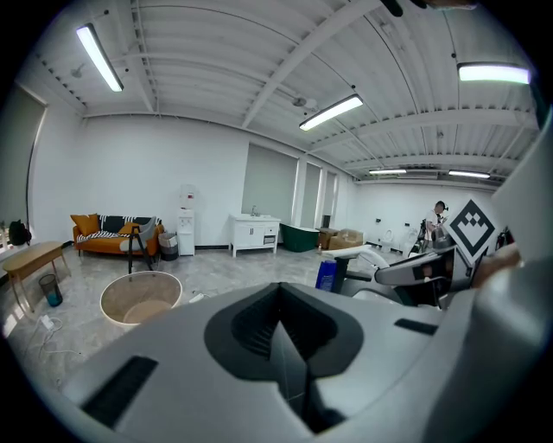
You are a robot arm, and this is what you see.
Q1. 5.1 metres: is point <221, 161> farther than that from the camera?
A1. No.

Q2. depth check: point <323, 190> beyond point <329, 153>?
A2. Yes.

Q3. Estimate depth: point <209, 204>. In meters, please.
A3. 2.46

